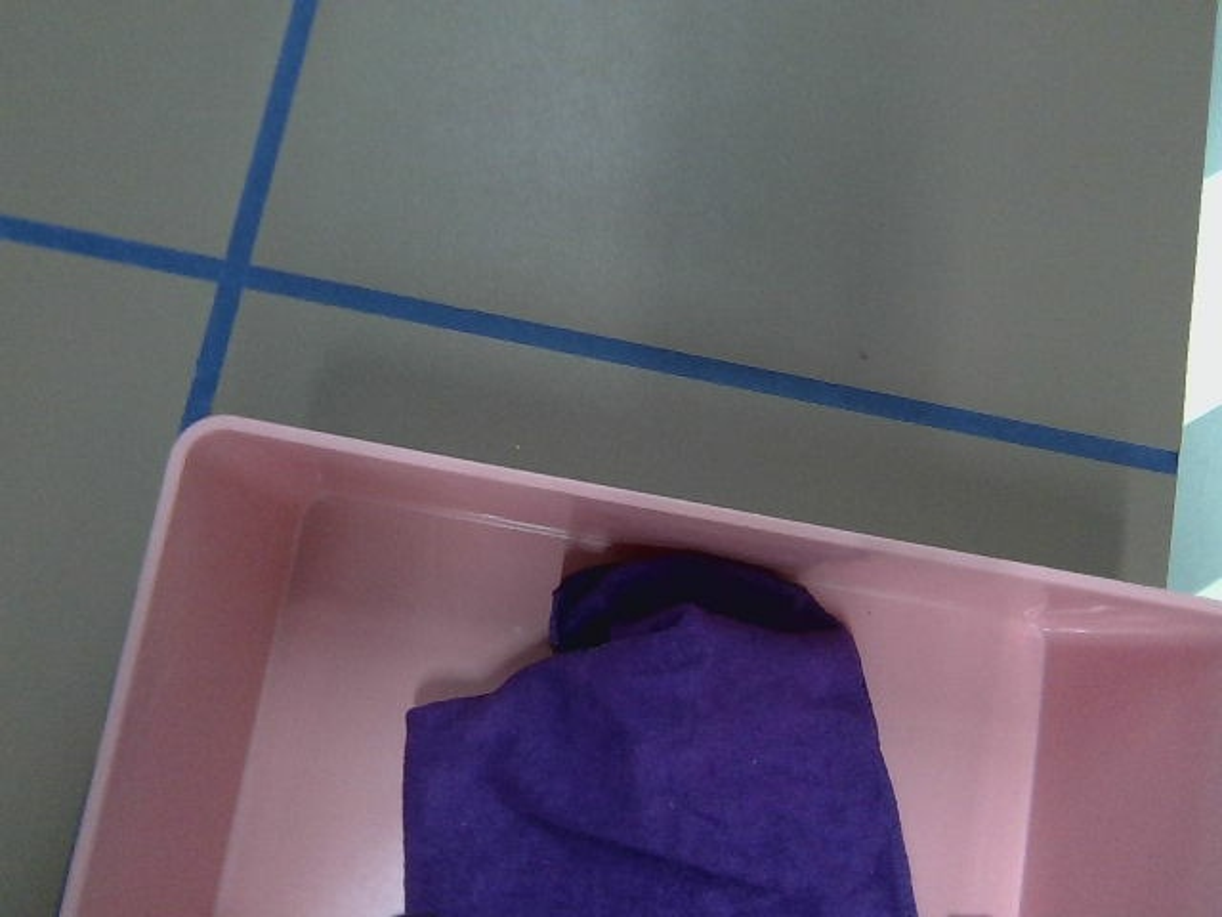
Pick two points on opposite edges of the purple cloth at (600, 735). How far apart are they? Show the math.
True size ≈ 17.4 cm
Edges: (409, 735), (875, 735)
Size in the image = 875 - 409 = 466 px
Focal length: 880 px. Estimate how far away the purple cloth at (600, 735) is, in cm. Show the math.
Distance from the camera = focal length · true size / size in the image = 880 · 17.4 / 466 = 32.9 cm
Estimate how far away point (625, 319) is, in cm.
37.0
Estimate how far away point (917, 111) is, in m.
0.392
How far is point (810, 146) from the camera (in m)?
0.386
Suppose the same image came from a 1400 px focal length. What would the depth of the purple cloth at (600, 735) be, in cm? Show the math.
Distance from the camera = focal length · true size / size in the image = 1400 · 17.4 / 466 = 52.3 cm
